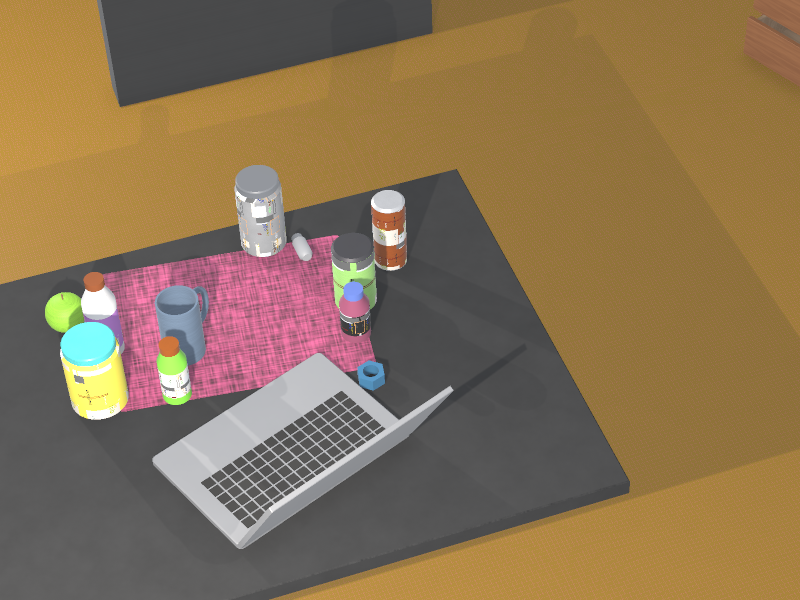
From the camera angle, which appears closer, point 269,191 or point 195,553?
point 195,553

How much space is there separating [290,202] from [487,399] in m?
1.388

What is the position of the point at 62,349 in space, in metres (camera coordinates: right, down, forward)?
(-0.491, 0.072, 2.754)

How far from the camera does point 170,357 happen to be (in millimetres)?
2784

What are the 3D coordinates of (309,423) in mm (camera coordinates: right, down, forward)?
(-134, 183, 2797)

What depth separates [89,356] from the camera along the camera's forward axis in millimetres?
2741

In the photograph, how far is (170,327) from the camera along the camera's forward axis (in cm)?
284.3

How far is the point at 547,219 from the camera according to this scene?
13.325 ft

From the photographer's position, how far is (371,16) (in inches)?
174.37

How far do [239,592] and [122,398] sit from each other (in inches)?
15.37

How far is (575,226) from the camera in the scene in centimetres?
404.4

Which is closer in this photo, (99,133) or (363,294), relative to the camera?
(363,294)

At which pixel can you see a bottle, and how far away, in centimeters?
(355, 313), 287.9 centimeters

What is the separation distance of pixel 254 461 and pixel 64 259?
1.405 metres

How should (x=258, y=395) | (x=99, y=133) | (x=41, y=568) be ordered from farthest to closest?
1. (x=99, y=133)
2. (x=258, y=395)
3. (x=41, y=568)

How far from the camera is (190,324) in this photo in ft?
9.338

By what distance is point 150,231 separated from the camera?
4.074 meters

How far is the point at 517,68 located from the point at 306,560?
80.51 inches

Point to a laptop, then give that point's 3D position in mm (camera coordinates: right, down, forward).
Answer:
(284, 448), at (-169, 217, 2764)
